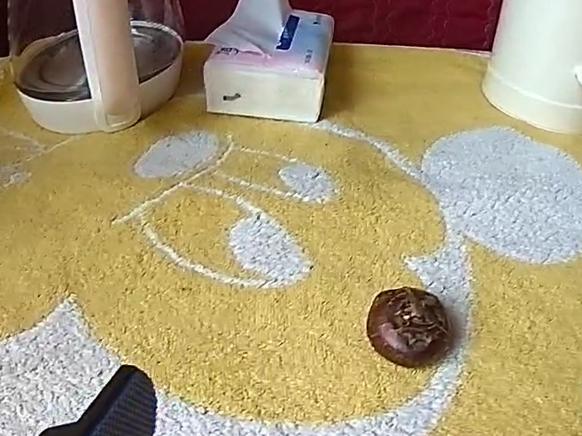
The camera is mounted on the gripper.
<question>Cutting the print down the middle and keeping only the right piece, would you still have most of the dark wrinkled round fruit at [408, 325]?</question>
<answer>yes</answer>
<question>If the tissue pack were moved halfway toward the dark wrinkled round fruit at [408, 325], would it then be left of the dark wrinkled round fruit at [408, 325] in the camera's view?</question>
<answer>yes</answer>
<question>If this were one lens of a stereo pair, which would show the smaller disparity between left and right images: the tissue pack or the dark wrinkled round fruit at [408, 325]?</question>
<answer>the tissue pack</answer>
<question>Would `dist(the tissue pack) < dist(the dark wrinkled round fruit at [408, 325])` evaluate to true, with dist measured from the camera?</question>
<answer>no</answer>
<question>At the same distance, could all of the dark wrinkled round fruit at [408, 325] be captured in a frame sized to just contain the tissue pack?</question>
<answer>yes</answer>
